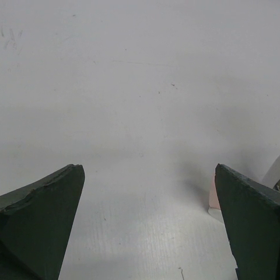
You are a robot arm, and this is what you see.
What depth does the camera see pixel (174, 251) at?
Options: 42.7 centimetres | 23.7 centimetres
23.7 centimetres

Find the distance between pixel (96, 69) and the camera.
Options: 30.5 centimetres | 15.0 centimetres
30.5 centimetres

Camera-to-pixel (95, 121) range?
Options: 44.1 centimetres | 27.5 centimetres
27.5 centimetres

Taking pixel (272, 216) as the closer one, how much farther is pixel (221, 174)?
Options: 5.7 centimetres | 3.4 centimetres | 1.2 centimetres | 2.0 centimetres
5.7 centimetres

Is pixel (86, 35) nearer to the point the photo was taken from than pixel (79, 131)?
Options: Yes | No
No

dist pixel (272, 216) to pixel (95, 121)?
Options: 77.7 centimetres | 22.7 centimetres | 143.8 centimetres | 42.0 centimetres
22.7 centimetres

